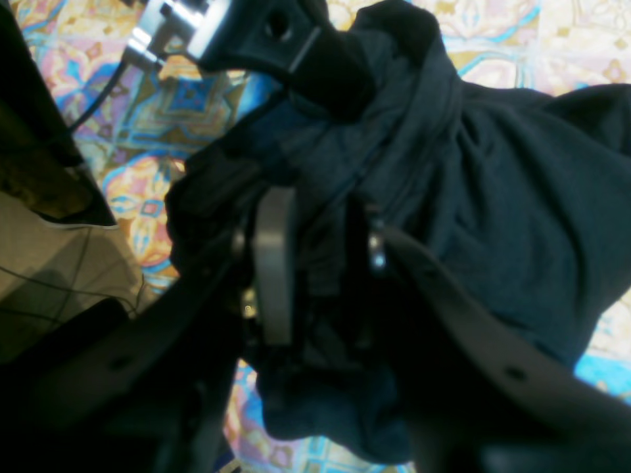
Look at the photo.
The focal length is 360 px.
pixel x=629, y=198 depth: 0.163 m
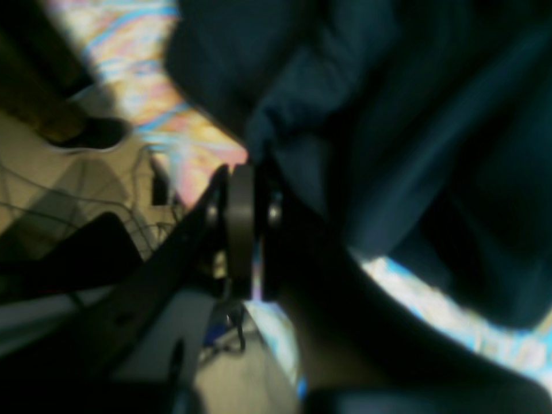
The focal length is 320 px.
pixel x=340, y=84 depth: 0.145 m
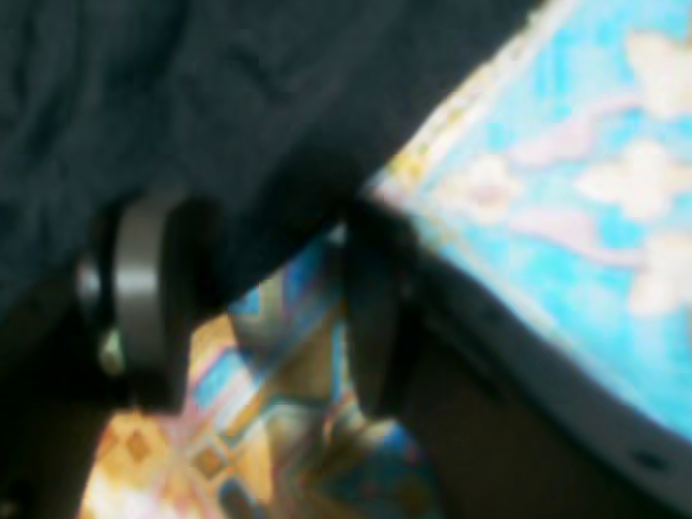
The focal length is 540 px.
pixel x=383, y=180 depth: 0.106 m
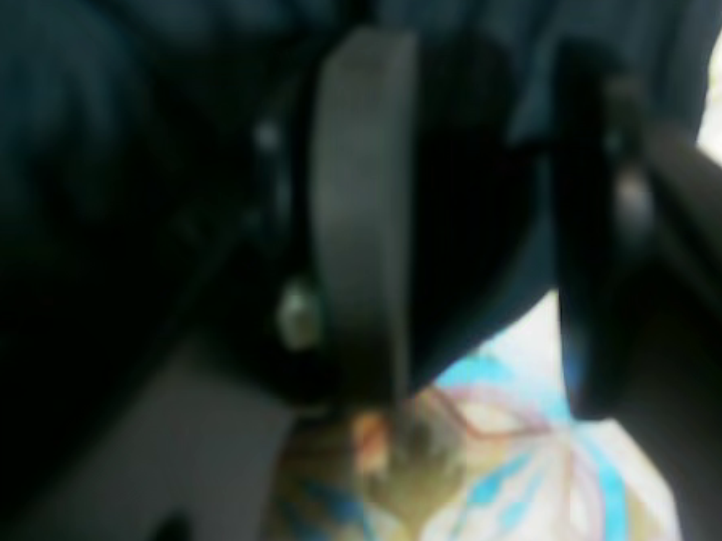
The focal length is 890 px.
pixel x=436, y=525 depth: 0.162 m
